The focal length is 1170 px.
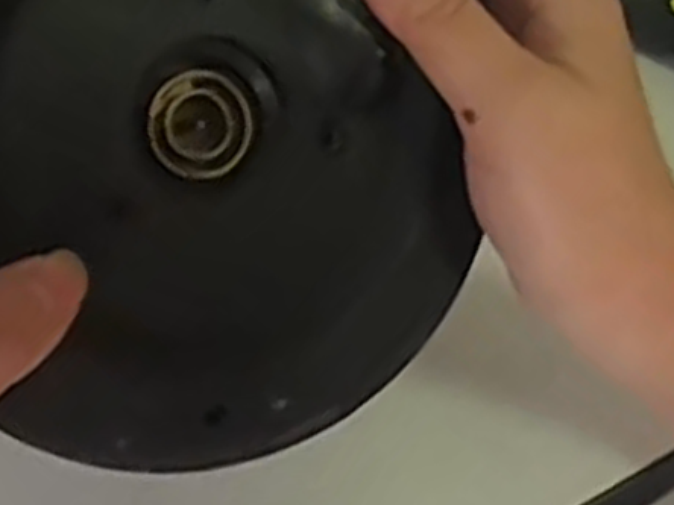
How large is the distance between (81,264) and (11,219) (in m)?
0.016

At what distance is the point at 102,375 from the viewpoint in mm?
250

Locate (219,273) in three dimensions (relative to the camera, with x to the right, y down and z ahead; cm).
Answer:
(-2.6, 0.5, 26.4)

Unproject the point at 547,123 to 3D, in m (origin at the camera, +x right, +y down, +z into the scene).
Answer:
(0.045, -0.028, 0.249)

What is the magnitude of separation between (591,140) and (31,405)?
0.130 metres

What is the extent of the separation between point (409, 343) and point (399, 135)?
51 mm

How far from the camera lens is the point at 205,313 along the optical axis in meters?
0.262

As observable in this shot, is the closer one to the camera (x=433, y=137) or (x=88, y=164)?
(x=88, y=164)

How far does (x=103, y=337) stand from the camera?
0.820 feet

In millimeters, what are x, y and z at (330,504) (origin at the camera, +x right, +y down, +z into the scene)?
(-2, 73, 343)

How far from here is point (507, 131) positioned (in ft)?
0.818

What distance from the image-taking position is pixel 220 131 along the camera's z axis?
10.41 inches

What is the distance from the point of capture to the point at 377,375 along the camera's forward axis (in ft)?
0.923

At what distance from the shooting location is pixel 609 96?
10.02 inches

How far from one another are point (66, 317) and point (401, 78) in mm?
93

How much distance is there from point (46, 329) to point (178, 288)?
0.122 ft

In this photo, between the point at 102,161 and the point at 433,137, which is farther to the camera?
the point at 433,137

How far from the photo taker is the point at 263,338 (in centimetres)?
26.8

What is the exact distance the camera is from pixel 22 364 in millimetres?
224
